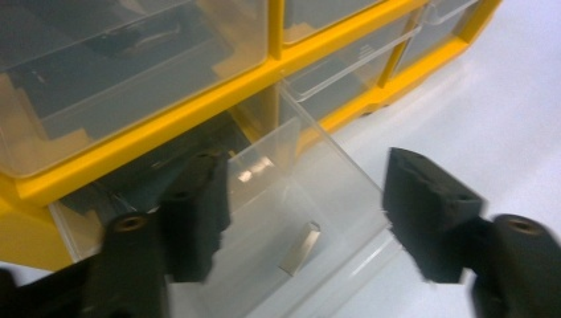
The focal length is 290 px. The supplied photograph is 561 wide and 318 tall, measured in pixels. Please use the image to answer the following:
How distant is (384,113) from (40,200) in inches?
10.35

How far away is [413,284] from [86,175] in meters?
0.213

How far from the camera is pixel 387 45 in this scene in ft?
0.599

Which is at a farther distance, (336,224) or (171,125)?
(336,224)

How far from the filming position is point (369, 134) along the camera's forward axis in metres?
0.266

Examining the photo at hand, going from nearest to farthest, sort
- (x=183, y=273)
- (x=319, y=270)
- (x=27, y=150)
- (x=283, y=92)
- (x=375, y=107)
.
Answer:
(x=183, y=273) → (x=27, y=150) → (x=283, y=92) → (x=319, y=270) → (x=375, y=107)

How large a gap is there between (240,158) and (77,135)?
6.6cm

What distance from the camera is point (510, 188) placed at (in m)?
0.244

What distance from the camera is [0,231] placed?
0.102 meters

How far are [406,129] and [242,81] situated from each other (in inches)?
7.57

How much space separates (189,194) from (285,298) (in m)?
0.155

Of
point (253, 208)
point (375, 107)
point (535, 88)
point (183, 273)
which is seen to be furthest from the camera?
point (535, 88)

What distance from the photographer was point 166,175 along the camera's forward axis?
22.8 cm

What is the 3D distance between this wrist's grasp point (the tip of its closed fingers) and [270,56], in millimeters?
65

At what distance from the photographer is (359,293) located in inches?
7.95

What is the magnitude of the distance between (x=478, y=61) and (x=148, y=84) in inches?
13.73

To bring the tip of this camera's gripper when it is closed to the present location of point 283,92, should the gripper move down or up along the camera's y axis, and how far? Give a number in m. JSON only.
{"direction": "up", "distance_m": 0.043}

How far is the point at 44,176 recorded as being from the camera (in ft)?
0.351

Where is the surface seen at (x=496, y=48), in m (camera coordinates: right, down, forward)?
(0.249, -0.128, 0.328)

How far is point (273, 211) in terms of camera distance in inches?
8.98

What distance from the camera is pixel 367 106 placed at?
0.254 meters

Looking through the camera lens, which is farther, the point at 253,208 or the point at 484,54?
the point at 484,54

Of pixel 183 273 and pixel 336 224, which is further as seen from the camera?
pixel 336 224

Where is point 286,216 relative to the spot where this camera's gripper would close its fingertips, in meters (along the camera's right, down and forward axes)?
(-0.005, 0.038, 0.113)

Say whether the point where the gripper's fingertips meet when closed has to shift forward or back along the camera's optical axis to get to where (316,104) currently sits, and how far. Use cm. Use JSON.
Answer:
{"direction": "forward", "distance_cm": 9.2}

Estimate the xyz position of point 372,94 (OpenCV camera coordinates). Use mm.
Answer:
(82, -58, 256)

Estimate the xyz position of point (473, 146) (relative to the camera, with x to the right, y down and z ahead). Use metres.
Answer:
(0.177, -0.012, 0.263)
